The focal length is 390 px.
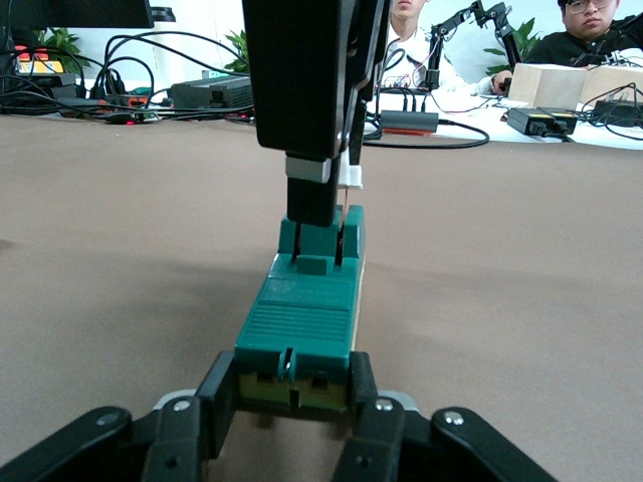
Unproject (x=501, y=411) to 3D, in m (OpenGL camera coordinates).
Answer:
(0.071, -0.066, -0.154)

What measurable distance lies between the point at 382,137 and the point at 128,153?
0.35m

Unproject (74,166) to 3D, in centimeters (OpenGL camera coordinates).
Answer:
(-28.2, 8.9, -43.6)

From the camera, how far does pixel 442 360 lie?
17.9 cm

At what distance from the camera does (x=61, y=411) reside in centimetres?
15.1

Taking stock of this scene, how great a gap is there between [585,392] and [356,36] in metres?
0.17

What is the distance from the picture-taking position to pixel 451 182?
407 mm

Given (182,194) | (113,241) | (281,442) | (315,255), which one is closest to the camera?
(281,442)

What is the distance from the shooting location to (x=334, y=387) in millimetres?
145

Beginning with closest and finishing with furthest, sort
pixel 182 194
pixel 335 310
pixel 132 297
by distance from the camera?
pixel 335 310 → pixel 132 297 → pixel 182 194

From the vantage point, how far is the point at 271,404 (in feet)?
0.50

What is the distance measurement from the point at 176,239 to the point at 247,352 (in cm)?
16.5

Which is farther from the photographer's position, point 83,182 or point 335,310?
point 83,182

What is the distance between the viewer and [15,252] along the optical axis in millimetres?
261

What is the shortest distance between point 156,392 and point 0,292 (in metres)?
0.13

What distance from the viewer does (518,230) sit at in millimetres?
304

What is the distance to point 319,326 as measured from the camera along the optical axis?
153mm

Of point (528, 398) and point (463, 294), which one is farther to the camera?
point (463, 294)

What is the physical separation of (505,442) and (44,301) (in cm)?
23.3

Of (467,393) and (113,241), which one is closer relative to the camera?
(467,393)

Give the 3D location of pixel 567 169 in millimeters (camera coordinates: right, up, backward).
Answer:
(286, 90, -455)

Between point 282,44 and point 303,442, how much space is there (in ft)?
0.46

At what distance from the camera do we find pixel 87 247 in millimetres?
270
